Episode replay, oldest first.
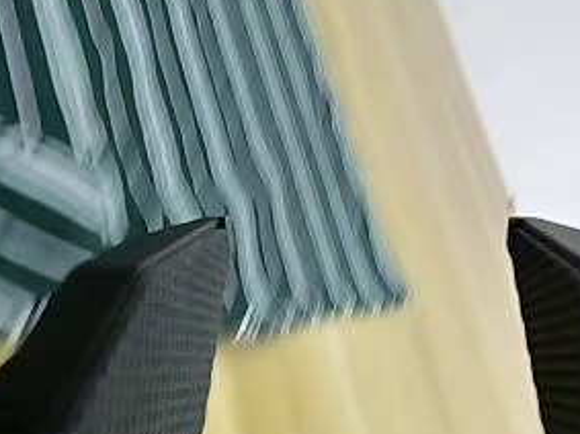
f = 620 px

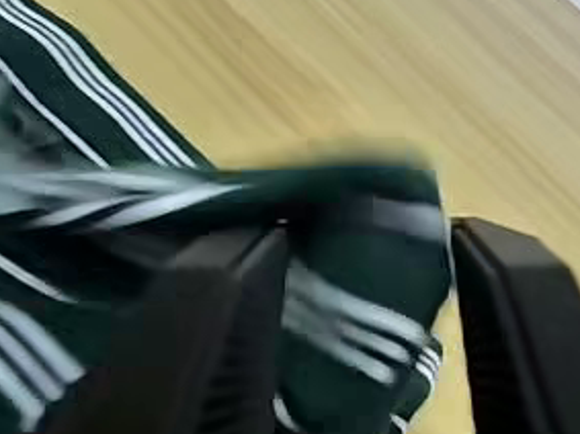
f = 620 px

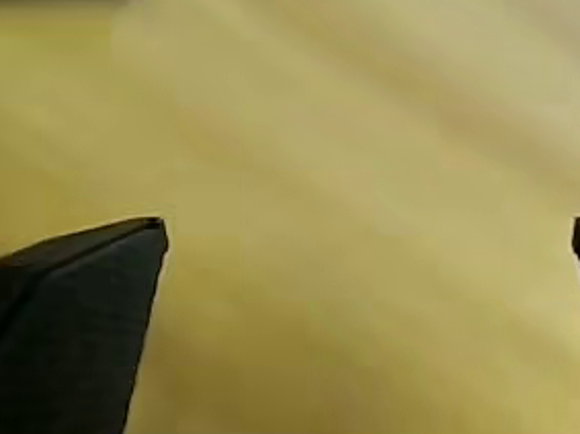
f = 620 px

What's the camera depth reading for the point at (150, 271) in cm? 10.1 centimetres
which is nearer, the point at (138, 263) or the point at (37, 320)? The point at (37, 320)
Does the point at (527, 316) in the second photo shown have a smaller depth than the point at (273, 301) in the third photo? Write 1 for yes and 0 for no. 1
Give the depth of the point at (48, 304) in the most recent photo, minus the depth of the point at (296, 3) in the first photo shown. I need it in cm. -31.3 centimetres
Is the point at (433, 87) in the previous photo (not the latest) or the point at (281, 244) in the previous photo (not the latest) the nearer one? The point at (281, 244) in the previous photo (not the latest)
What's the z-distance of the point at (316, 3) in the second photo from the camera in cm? 28.6 centimetres
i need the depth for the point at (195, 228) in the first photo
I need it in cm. 9.5 centimetres
